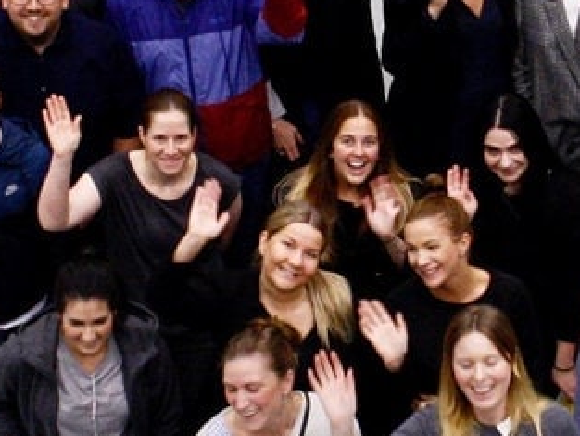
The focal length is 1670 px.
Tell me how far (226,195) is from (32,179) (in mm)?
508

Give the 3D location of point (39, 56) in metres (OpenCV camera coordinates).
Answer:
(-0.68, -0.44, 4.68)

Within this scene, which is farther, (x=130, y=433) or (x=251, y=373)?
(x=130, y=433)

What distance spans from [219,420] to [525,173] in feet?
3.83

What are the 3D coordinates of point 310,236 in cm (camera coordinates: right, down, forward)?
(5, 4, 393)

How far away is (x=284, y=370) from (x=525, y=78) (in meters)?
1.69

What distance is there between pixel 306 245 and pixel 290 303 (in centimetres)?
17

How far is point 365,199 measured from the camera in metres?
4.34

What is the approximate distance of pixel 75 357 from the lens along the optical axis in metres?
4.06

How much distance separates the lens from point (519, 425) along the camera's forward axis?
136 inches

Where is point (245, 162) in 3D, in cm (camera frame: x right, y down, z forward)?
(-13, -17, 506)

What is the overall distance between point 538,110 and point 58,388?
1.65 meters

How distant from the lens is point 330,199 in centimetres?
437

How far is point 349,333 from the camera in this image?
405cm

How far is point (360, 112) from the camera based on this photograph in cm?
429

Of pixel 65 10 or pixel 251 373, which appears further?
pixel 65 10

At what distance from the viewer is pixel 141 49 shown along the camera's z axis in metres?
4.90

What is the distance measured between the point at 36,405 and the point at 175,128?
772mm

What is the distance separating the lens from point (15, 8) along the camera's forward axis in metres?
4.60

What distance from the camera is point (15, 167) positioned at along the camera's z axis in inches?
175
